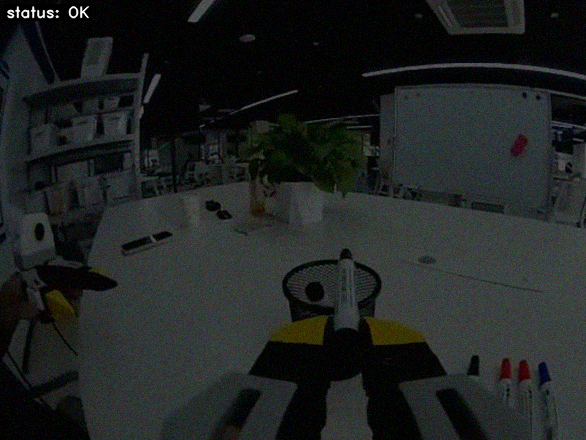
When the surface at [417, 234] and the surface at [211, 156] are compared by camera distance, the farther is the surface at [211, 156].
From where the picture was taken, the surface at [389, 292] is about 34.1 centimetres away.
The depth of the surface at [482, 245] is 44.9 centimetres.
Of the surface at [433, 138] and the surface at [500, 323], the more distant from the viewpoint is the surface at [433, 138].
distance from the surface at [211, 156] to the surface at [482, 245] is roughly 572.4 centimetres
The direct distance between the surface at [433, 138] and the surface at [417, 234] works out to 79.4 centimetres.
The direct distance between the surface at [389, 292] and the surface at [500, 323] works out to 18.1 centimetres.
